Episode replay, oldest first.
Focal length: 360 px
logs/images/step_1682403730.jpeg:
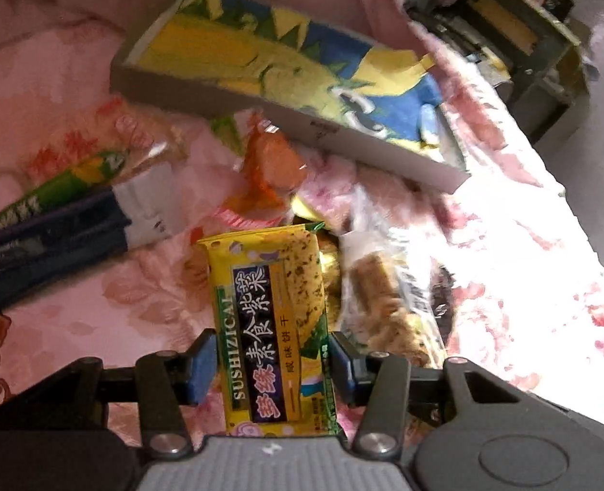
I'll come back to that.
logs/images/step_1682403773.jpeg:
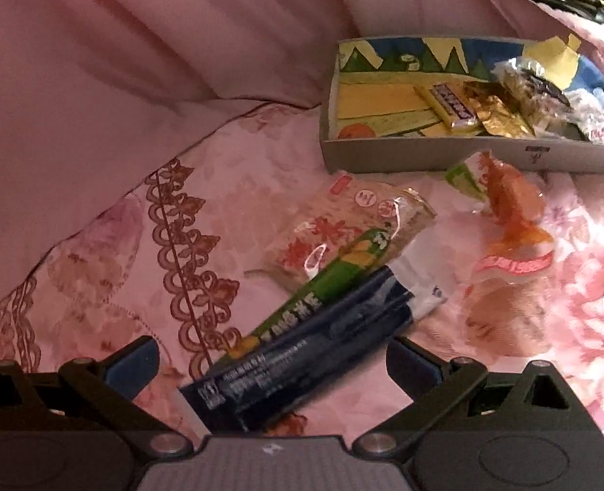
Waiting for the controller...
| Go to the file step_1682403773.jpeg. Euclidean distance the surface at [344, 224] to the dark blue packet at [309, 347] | 92 mm |
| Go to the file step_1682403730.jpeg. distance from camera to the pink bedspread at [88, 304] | 167 mm |
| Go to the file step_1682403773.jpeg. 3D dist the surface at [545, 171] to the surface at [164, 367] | 341 mm |
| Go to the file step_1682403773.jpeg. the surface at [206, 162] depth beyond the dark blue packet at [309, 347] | 151 mm |
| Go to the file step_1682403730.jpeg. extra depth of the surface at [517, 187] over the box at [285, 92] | 120 mm |
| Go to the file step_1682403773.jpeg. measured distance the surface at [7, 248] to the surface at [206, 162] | 233 mm |
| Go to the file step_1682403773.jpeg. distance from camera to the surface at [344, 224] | 238 mm |
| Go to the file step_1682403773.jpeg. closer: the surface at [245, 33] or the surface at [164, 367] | the surface at [164, 367] |
